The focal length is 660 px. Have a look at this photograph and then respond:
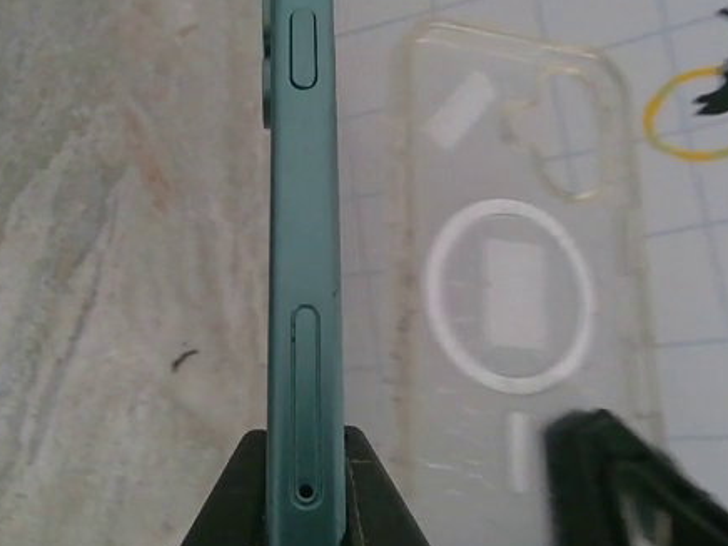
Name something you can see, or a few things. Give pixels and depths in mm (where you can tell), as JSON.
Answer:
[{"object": "dark screen", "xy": [304, 219], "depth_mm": 70}, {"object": "white ring", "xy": [516, 319]}]

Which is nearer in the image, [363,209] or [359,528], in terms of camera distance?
[359,528]

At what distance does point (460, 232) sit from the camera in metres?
0.18

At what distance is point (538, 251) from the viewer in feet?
0.62

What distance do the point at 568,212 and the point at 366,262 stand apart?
1.234ft

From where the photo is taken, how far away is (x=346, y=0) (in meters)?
0.57

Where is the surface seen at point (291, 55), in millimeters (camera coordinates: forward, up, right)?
(77, 26, -9)

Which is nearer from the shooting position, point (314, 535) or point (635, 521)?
point (314, 535)

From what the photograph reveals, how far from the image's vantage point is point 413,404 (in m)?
0.17

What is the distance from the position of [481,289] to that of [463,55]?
6.6 cm

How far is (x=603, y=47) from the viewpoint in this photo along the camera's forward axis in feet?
1.65

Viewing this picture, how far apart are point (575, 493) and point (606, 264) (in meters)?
0.06

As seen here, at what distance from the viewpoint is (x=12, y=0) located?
26.2 centimetres

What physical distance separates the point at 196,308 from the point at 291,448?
0.31m

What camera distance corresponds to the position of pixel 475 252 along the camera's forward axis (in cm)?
18.3

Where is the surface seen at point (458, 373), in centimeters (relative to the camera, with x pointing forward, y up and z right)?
(17.5, -2.6, 2.4)

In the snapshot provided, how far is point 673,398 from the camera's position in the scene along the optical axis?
490 mm

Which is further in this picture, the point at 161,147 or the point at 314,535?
the point at 161,147
